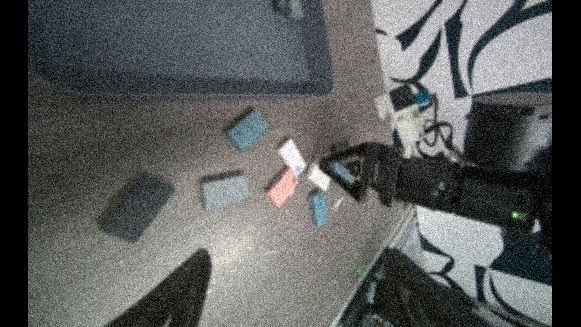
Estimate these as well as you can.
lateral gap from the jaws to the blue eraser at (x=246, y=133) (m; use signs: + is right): -0.05
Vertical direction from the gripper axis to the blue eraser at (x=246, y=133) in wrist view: up
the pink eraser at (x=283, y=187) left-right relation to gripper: left
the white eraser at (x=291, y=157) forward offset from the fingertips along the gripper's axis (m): 0.16
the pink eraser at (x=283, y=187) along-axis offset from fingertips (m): 0.13
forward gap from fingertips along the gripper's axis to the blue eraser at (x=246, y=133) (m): 0.13
